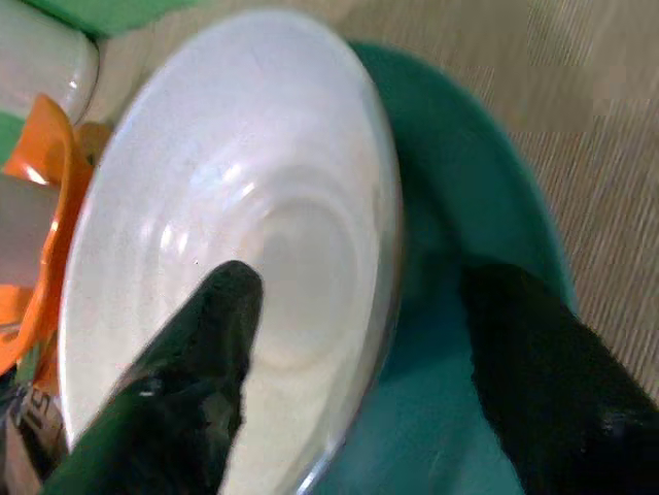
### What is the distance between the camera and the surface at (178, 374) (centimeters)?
6.4

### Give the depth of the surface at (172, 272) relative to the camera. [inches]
7.5

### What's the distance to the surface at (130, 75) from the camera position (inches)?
13.7

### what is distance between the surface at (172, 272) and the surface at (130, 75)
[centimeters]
24.2

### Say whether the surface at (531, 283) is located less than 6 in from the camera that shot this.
Yep.

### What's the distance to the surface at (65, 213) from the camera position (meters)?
0.224

